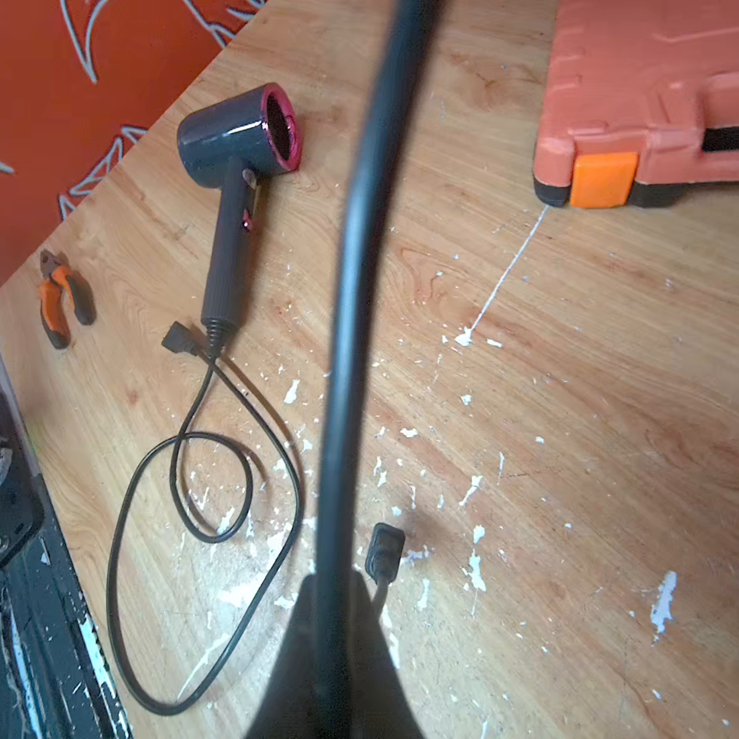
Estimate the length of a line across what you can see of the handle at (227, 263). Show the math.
Physical size ~ 16.8 cm
Endpoints: (220, 331), (239, 157)
Apparent size = sqrt((239 - 220)**2 + (331 - 157)**2) = 175 px
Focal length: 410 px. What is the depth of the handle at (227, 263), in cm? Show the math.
Distance = focal length * physical size / apparent size = 410 * 16.8 / 175 = 39.4 cm
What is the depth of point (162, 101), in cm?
64.4
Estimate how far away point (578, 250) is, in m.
0.296
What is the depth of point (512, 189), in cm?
33.6
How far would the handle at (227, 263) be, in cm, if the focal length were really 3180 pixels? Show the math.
Distance = focal length * physical size / apparent size = 3180 * 16.8 / 175 = 305.3 cm
